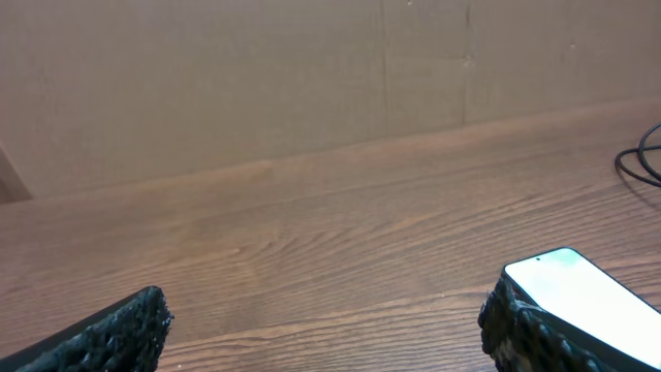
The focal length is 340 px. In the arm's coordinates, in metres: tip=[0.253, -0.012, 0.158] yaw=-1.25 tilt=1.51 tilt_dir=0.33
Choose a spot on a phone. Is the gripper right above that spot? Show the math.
Phone: pixel (584, 300)
Where the gripper would land: below the picture
Offset right in the picture ≈ 0.186 m
Offset up in the picture ≈ 0.124 m
Picture right, in the arm's axes = (cos(yaw), sin(yaw)) = (cos(-1.25), sin(-1.25)) = (0.315, -0.949)
Picture up, in the arm's axes = (-sin(yaw), cos(yaw)) = (0.949, 0.315)
Move = offset right × picture right + offset up × picture up = 0.186 × (0.315, -0.949) + 0.124 × (0.949, 0.315) = (0.176, -0.137) m
Target = tip + move = (0.253, -0.012) + (0.176, -0.137) = (0.429, -0.149) m
Length of the move = √(0.176² + (-0.137)²) = 0.223 m
Lined up (within 0.02 m)? 0.223 ≥ 0.02, so no
